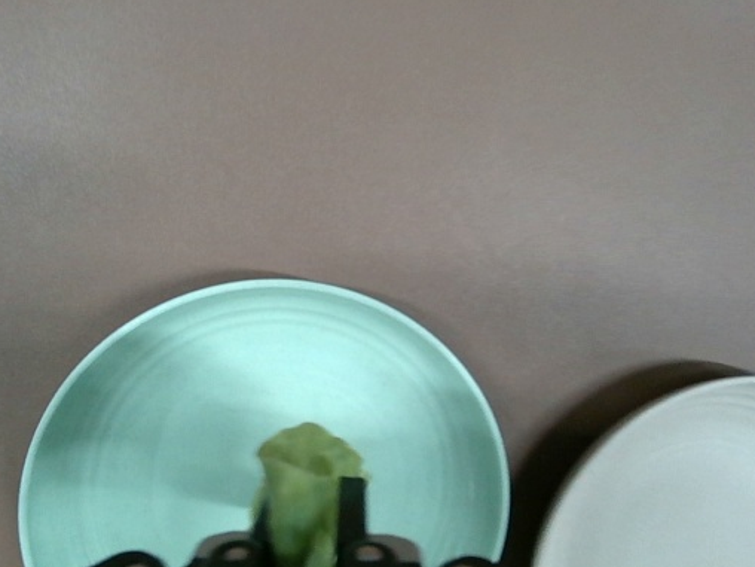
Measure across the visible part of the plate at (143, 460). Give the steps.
Real span ≈ 18.6 cm
Edge pixels: (32, 442), (492, 416)
Span in pixels = √((492 − 32)² + (442 − 416)²) = 461 px
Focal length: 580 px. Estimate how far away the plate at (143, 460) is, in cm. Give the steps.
Distance = focal length × real span / span in pixels = 580 × 18.6 / 461 = 23.4 cm
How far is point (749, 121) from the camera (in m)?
0.272
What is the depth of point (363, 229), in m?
0.254
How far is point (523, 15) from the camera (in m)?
0.250
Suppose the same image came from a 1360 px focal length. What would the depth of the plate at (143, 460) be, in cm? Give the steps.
Distance = focal length × real span / span in pixels = 1360 × 18.6 / 461 = 54.9 cm
